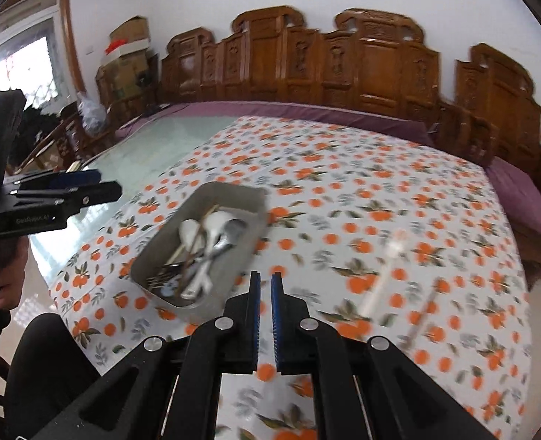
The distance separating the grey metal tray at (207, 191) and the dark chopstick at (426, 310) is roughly 381 mm.
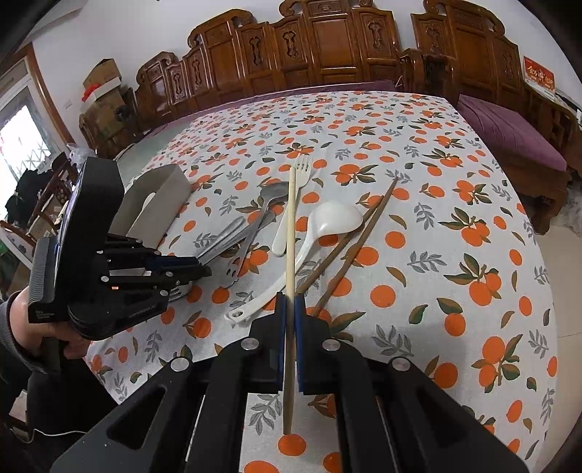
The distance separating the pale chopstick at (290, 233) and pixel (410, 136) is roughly 318 mm.
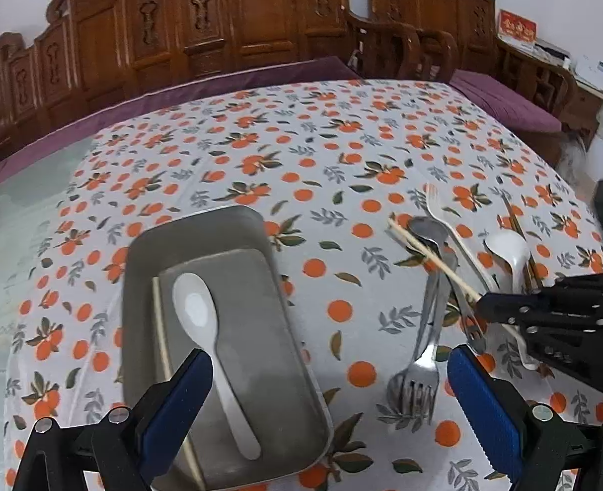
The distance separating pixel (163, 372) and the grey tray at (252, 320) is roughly 87 mm.
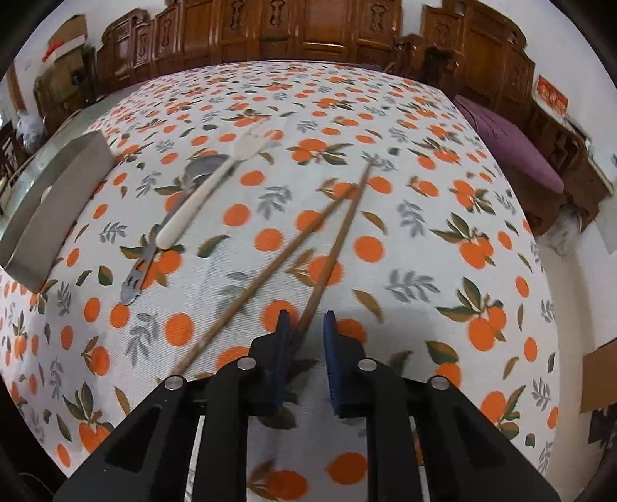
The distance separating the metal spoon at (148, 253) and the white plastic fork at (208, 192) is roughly 70 mm.
